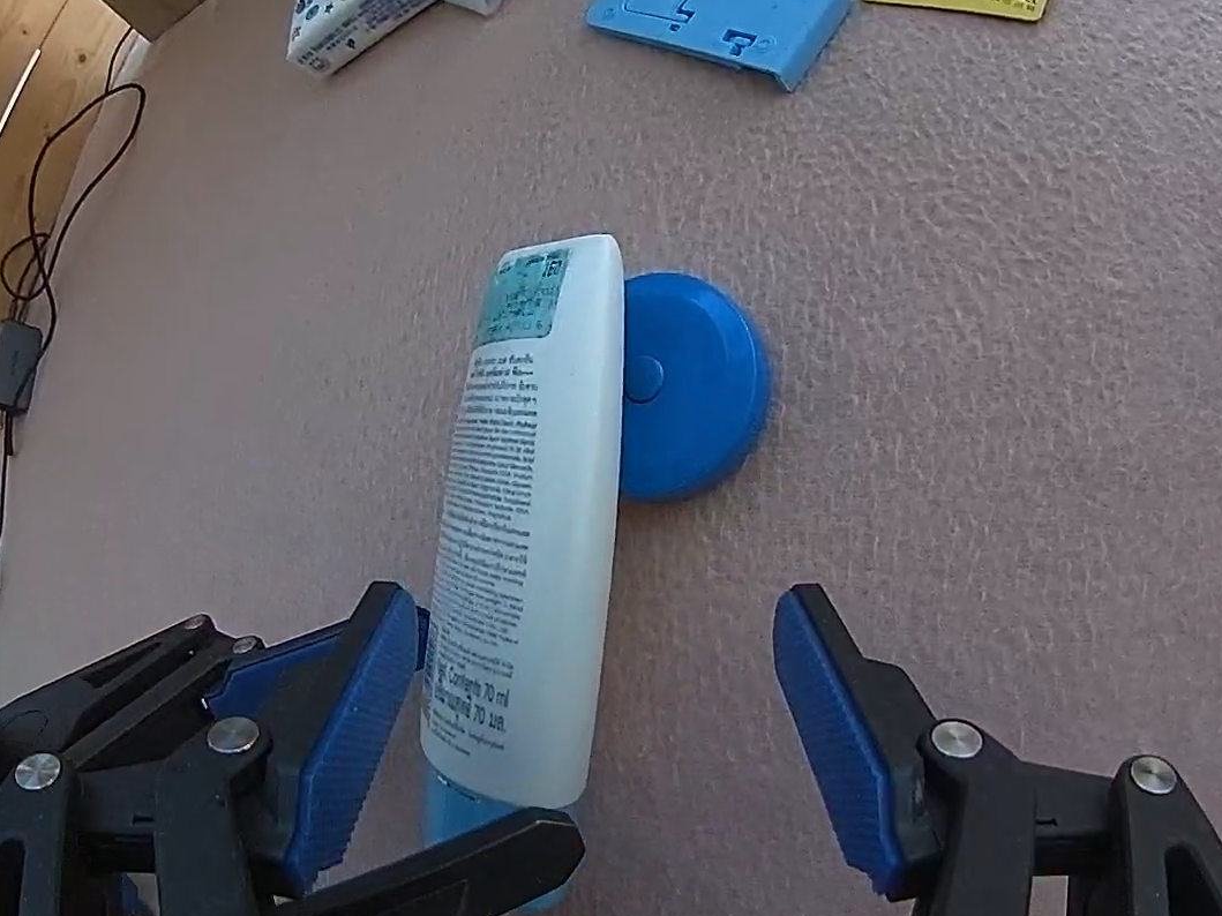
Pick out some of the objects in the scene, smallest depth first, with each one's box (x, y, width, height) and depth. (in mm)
white plastic bottle: [421, 234, 203, 607]; 127 mm
blue round disc: [620, 272, 151, 229]; 145 mm

